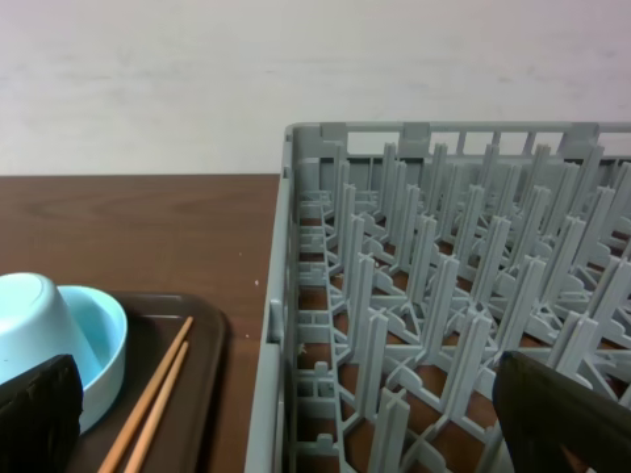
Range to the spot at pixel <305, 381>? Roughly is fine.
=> 28 centimetres, roughly.
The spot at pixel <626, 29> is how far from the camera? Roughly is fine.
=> Depth: 54 centimetres.
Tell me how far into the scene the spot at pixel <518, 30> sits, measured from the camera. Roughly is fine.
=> About 53 centimetres.
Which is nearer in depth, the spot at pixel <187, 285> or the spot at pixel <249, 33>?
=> The closer one is the spot at pixel <187, 285>.
